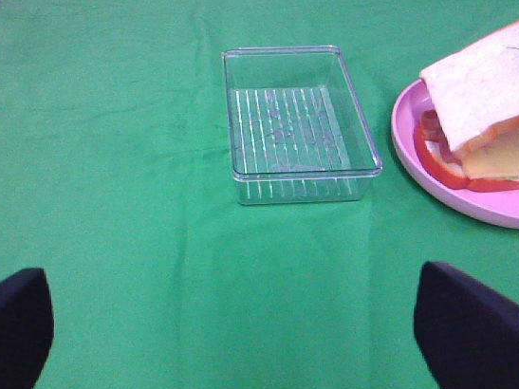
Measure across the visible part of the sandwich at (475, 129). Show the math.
Physical size ≈ 14.3 cm
Opposite edges: (475, 42), (475, 190)
Size in pixels = 190 - 42 = 148 px
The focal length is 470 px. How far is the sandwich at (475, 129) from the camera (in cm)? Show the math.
Distance from the camera = focal length * physical size / size in pixels = 470 * 14.3 / 148 = 45.4 cm
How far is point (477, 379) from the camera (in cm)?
9.6
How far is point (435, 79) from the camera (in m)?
0.48
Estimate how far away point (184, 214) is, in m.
0.43
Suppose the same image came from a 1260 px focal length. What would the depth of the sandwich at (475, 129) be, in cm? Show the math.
Distance from the camera = focal length * physical size / size in pixels = 1260 * 14.3 / 148 = 121.7 cm
